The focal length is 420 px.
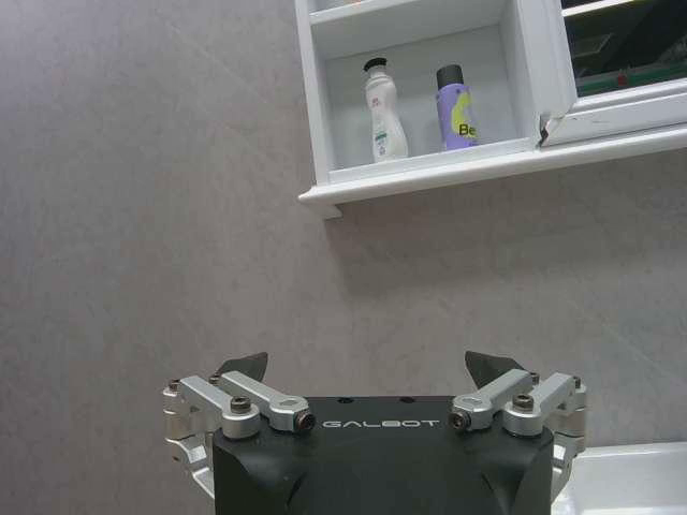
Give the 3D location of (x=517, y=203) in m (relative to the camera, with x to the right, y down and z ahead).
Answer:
(0.239, -0.084, 0.585)

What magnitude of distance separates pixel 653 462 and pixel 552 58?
1.650ft

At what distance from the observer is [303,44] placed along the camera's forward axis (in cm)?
54.8

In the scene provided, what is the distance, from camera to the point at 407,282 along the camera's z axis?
609 millimetres

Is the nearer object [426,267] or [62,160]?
[426,267]

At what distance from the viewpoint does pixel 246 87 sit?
26.11 inches

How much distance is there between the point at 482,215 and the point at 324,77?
0.985 feet

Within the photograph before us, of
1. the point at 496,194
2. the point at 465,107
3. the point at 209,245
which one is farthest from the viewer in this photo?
the point at 209,245

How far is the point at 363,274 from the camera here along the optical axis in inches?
24.44

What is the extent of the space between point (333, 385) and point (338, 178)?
0.303m

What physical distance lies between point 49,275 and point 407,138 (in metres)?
0.631

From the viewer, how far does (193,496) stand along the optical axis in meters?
0.663

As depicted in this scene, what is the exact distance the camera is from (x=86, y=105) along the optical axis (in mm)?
709

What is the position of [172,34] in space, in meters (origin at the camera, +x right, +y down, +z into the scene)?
(-0.287, -0.377, 0.688)

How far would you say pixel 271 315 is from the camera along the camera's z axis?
2.114ft

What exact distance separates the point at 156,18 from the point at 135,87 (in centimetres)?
11.9

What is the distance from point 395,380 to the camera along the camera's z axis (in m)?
0.607

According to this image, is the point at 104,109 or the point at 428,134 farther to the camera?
the point at 104,109

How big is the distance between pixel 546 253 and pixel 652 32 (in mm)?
294

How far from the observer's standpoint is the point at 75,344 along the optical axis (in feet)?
2.279

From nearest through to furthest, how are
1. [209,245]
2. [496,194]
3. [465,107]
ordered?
[465,107]
[496,194]
[209,245]

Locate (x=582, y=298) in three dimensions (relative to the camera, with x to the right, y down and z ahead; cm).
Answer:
(31.8, 4.8, 56.6)

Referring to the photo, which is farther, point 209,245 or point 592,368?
point 209,245
